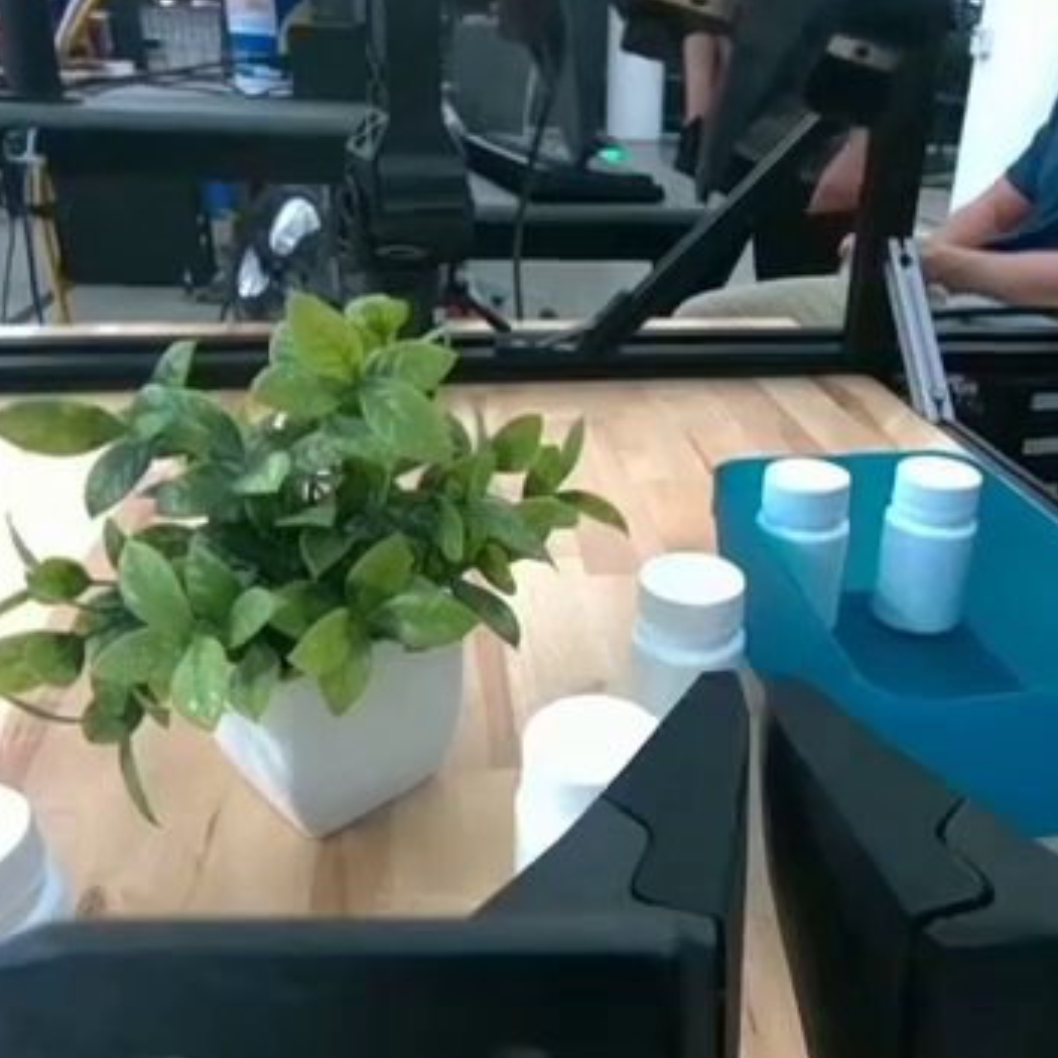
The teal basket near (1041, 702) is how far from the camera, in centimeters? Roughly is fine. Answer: Approximately 29 cm
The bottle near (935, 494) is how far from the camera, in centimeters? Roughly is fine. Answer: Approximately 42 cm
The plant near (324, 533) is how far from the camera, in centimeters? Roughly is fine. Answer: Approximately 25 cm
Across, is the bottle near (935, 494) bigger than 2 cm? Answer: Yes
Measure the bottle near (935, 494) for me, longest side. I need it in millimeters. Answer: Approximately 82 mm
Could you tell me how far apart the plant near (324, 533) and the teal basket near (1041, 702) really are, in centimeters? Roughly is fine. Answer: Approximately 21 cm
